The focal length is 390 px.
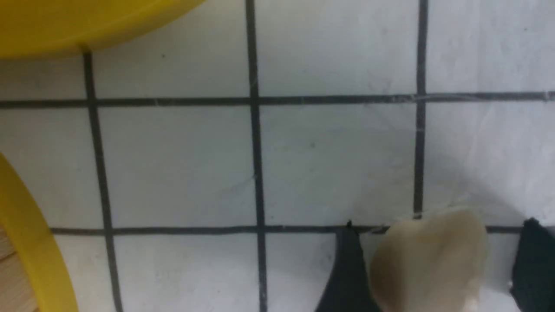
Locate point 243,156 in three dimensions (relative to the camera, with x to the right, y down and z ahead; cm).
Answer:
(-1.4, -0.2, 12.8)

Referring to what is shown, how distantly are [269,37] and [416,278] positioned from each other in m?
0.084

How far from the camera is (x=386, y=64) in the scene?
4.79 inches

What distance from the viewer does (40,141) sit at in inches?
5.10

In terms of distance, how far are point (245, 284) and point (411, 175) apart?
0.067 metres

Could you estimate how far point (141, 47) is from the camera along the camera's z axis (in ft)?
0.403

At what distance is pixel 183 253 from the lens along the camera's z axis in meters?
0.135

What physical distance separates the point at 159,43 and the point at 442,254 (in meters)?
0.106

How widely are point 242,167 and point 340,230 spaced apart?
0.128 ft

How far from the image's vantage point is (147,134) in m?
0.128

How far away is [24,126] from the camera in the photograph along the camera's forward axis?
129 millimetres

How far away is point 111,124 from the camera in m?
0.128

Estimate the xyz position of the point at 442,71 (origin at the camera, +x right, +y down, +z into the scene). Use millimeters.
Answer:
(48, -28, 121)

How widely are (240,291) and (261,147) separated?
5.1cm

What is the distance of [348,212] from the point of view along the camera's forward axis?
131mm

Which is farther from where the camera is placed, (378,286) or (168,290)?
(168,290)

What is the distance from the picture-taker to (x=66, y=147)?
0.130 m

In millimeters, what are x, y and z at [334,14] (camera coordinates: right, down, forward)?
(15, -45, 119)

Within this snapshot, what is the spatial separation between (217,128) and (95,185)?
0.150ft
